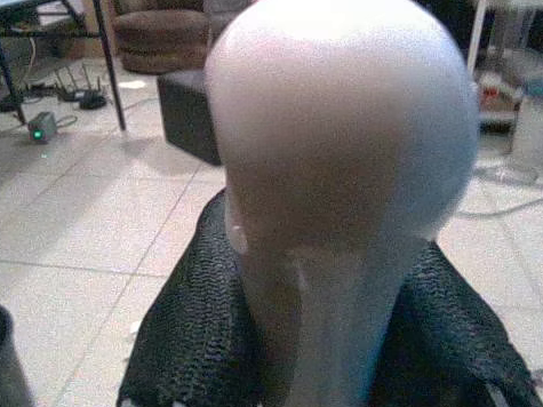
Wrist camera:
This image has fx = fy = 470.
The range offset of point 0,327 beyond point 421,326 is 814 mm.
The vector from point 249,330 to point 375,356 has a length of 18 mm.
Measured point to point, point 421,337 and point 294,398 are 20 mm apart.
The depth at point 406,329 is 65 mm.
The 3D distance between point 406,329 and point 0,327 comes to 992 mm.
